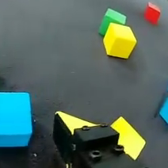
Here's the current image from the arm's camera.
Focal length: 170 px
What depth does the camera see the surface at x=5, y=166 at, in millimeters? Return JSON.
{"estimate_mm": 100}
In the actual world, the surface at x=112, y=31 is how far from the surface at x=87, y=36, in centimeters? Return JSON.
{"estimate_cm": 4.1}
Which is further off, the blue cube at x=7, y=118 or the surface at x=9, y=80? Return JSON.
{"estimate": "surface at x=9, y=80"}
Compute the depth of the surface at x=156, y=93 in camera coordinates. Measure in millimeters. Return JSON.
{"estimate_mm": 197}
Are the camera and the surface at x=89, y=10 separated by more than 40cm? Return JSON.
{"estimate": false}
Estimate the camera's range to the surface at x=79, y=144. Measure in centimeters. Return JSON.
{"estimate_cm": 8.0}
